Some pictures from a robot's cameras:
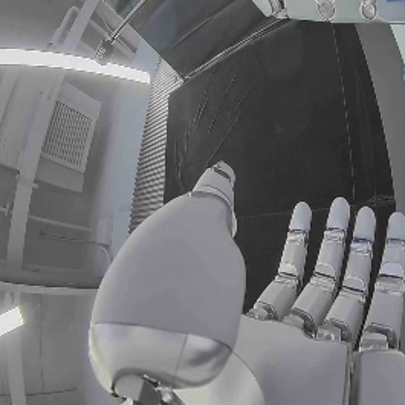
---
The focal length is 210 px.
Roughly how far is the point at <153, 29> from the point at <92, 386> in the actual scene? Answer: 3.10 meters.
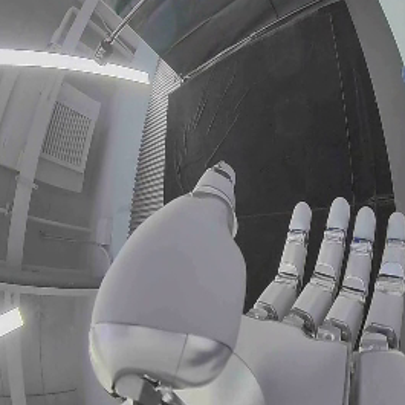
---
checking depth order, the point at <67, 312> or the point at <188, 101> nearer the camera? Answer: The point at <188, 101>.
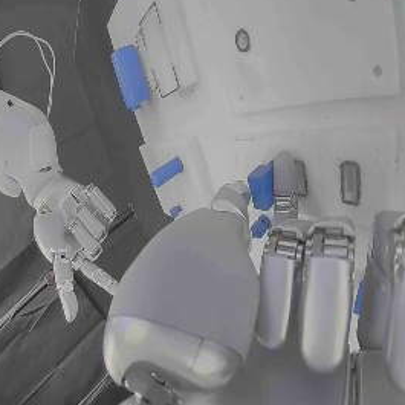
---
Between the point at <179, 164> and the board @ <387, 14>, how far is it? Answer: 0.20 meters.
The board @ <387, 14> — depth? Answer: 0.04 meters.
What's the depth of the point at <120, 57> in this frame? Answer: 0.19 meters.
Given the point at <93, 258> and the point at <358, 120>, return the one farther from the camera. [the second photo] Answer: The point at <93, 258>.
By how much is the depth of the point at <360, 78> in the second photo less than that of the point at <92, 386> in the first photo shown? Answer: 1.53 meters.
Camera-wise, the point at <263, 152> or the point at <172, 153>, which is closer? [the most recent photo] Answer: The point at <263, 152>.
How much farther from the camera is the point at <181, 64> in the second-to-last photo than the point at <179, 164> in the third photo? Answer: 1.28 meters.
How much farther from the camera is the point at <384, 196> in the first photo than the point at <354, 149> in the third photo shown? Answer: 0.45 meters.
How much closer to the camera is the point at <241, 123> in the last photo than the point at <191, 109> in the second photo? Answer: 1.34 meters.
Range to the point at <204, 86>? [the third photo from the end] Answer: 1.40 meters.
